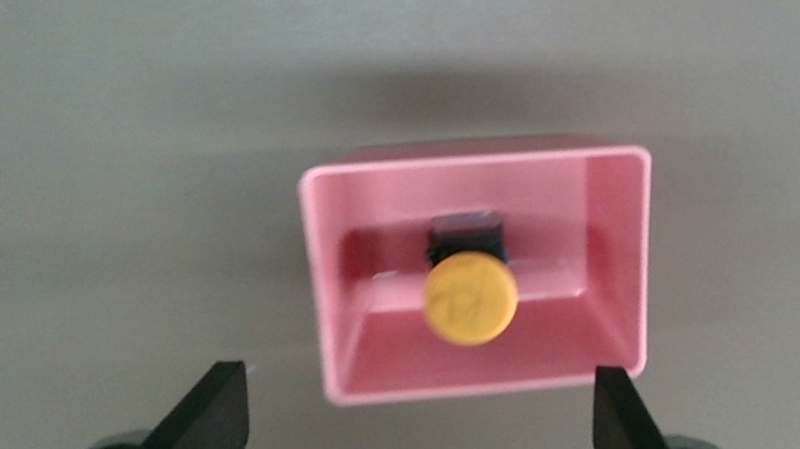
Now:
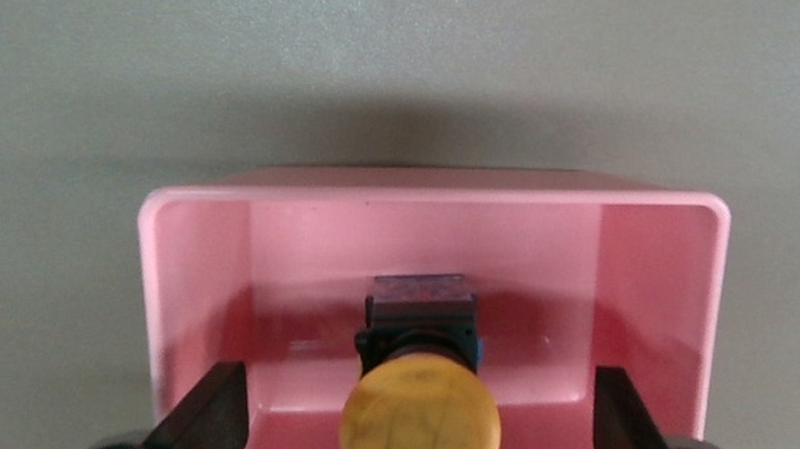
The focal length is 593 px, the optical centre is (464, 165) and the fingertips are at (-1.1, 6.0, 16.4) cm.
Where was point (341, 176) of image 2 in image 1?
[410, 151]
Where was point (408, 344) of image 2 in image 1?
[459, 251]
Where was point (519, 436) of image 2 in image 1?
[541, 316]
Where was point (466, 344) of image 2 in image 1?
[496, 250]
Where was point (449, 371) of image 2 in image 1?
[484, 260]
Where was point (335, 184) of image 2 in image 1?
[406, 156]
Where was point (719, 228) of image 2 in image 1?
[645, 169]
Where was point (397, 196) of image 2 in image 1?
[446, 161]
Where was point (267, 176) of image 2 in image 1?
[365, 154]
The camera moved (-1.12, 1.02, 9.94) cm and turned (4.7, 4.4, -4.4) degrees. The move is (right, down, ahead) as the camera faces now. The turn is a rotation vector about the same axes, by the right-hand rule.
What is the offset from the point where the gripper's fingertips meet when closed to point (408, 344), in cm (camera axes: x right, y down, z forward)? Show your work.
Match in image 1: (459, 251)
Lens distortion: small
Without the rotation = (459, 251) rotated by (-4.7, -4.4, 4.4) degrees = (404, 299)
Parallax in y = 299 - 344 = -45 px
Pixels from centre = 299 - 165 = 134 px
Depth = (focal length × move down - pixels from centre × move ahead) / parallax = (593 × 1.02 - 134 × 9.94) / (-45) = (604.86 - 1331.96) / (-45) = -727.1 / (-45) = 16.2 cm
Right of the camera = (x - centre x) × depth / focal length = (408 - 464) × 16.2 / 593 = -1.5 cm
Down from the camera = (y - centre y) × depth / focal length = (344 - 165) × 16.2 / 593 = 4.9 cm
Offset = (right, down, depth) - fingertips = (-1.5, 4.9, 16.2) - (-1.1, 6.0, 16.4) = (-0.4, -1.1, -0.2) cm
If I closed now, would that point be between the fingertips? maybe
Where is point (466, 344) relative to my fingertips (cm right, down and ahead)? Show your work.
Match in image 1: (496, 250)
Lens distortion: small
Without the rotation = (496, 250) rotated by (-4.7, -4.4, 4.4) degrees = (442, 301)
Parallax in y = 301 - 344 = -43 px
Pixels from centre = 301 - 165 = 136 px
Depth = (focal length × move down - pixels from centre × move ahead) / parallax = (593 × 1.02 - 136 × 9.94) / (-43) = (604.86 - 1351.84) / (-43) = -746.98 / (-43) = 17.4 cm
Right of the camera = (x - centre x) × depth / focal length = (466 - 464) × 17.4 / 593 = 0.1 cm
Down from the camera = (y - centre y) × depth / focal length = (344 - 165) × 17.4 / 593 = 5.3 cm
Offset = (right, down, depth) - fingertips = (0.1, 5.3, 17.4) - (-1.1, 6.0, 16.4) = (1.2, -0.7, 1.0) cm
If I closed now, would that point be between the fingertips? maybe
